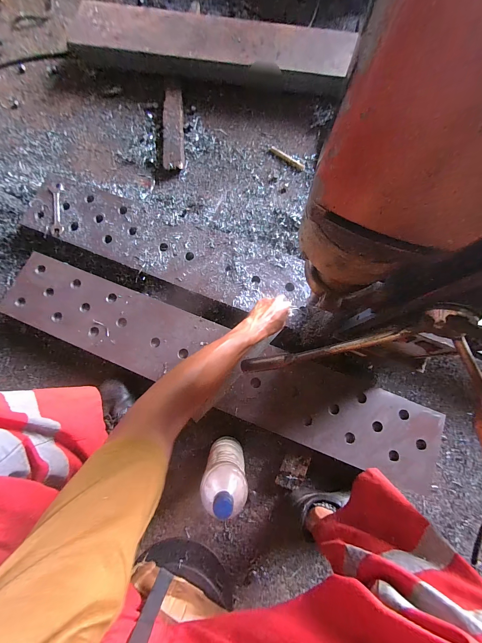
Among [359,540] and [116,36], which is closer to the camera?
[359,540]

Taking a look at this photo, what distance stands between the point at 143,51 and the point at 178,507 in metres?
1.416

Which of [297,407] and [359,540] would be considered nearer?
[359,540]

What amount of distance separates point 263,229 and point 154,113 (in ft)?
1.945

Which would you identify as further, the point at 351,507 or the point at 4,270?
the point at 4,270

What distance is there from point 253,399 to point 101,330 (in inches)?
17.14

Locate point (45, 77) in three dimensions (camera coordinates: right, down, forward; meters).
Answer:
(-0.712, -0.889, 0.934)

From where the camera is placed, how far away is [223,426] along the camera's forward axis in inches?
28.87

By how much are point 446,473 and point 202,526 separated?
26.00 inches

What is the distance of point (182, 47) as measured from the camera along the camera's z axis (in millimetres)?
863

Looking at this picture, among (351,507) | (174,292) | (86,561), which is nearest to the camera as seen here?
(86,561)

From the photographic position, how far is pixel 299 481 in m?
0.638

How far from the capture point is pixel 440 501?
0.670 metres

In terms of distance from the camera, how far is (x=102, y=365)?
2.410 ft

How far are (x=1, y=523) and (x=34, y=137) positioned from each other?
1144mm

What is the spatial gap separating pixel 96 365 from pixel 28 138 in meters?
0.846

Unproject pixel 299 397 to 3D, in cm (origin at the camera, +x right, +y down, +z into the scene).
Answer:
(14.7, 19.2, 64.9)

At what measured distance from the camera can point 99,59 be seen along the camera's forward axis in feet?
2.939

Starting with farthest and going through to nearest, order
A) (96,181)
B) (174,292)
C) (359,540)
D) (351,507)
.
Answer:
(96,181)
(174,292)
(351,507)
(359,540)

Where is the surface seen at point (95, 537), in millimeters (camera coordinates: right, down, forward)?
(-103, 154, 182)

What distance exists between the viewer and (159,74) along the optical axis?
34.96 inches

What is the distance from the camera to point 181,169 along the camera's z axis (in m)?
0.876

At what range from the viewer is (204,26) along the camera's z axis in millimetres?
854
